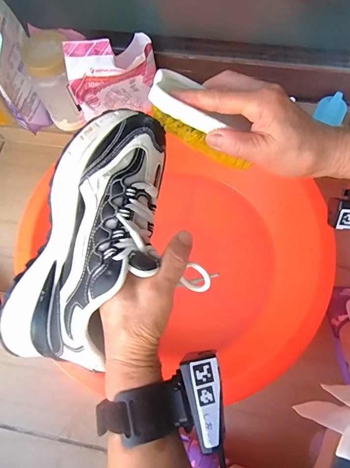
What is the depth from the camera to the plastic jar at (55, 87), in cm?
70.7
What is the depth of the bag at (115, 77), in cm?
67.8
